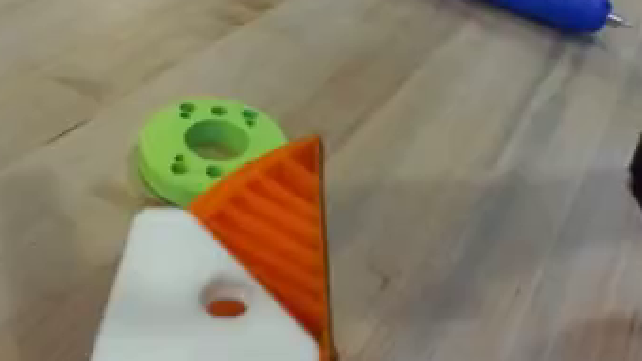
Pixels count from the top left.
Distance from camera to point column 557, row 197 minus distance to point column 478, row 303: what is it? Reply in plain English.
Answer:
The gap is 3 inches.
What is the distance between point column 357, row 167 and point column 557, row 197, measured point to point? Reply in plain English.
Answer:
Straight line: 5 inches.
If I'm looking through this camera, how far away is point column 584, row 267? Reply in plain English.
Answer:
About 16 inches.
